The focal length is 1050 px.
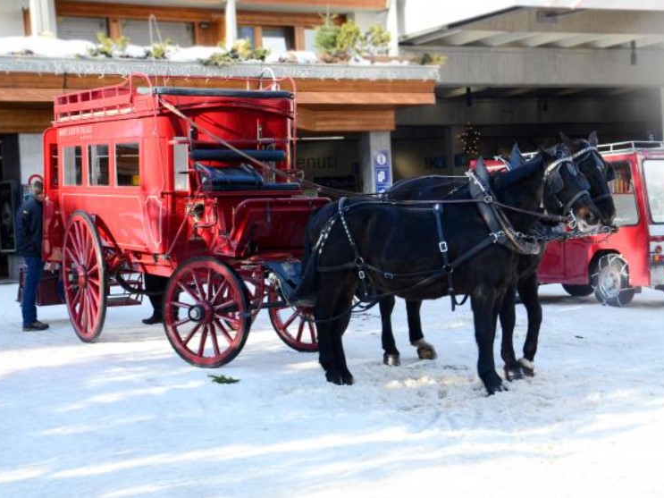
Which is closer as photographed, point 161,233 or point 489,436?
point 489,436

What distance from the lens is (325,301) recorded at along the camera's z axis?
352 inches

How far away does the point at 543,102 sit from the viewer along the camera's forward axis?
3877 centimetres

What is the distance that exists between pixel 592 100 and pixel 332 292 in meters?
33.1

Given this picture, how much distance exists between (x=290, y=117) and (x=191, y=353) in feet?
8.68

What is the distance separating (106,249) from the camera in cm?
1154

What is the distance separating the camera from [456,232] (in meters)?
8.39

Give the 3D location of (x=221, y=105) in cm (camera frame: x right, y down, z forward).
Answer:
(-107, -139, 1015)

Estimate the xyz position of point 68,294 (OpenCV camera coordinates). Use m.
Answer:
(-2.98, 0.51, 11.92)

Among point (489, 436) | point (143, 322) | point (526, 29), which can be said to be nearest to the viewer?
point (489, 436)

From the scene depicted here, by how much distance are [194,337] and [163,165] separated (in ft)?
7.71

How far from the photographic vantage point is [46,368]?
1005 cm

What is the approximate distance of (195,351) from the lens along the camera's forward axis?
10.7 meters

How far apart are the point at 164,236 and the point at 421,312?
5.13 metres

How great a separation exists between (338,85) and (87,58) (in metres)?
6.38

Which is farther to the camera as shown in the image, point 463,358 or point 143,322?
point 143,322

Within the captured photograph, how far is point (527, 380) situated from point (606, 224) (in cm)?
144

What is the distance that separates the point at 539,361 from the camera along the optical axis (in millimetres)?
9763

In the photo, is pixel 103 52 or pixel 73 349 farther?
pixel 103 52

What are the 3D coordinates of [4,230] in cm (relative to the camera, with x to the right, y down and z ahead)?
(-770, -44, 2488)

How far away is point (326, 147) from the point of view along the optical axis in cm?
3472

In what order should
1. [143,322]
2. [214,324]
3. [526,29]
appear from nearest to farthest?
1. [214,324]
2. [143,322]
3. [526,29]

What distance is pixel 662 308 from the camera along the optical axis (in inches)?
558
